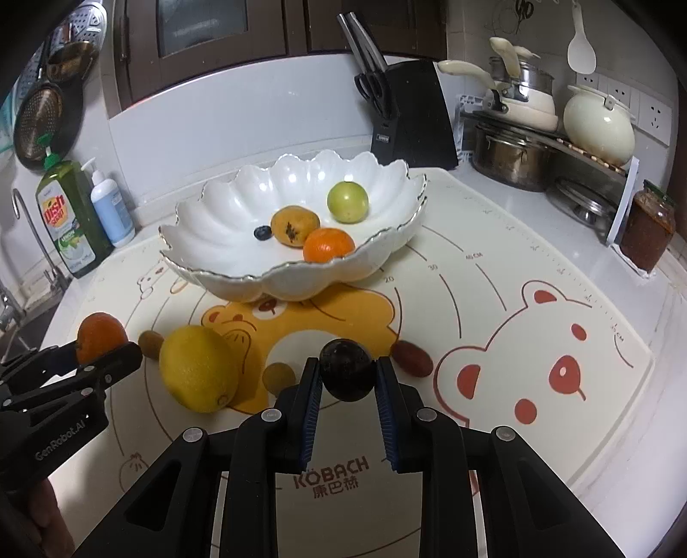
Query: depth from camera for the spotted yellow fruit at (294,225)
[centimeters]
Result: roughly 24.7 centimeters
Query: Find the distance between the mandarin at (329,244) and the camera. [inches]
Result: roughly 8.6 inches
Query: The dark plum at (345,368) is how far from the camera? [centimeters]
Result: roughly 10.7 centimeters
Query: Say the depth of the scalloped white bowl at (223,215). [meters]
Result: roughly 0.315 meters
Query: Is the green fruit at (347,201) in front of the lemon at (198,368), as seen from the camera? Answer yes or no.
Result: no
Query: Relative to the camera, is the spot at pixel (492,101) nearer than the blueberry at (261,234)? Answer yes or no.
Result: no
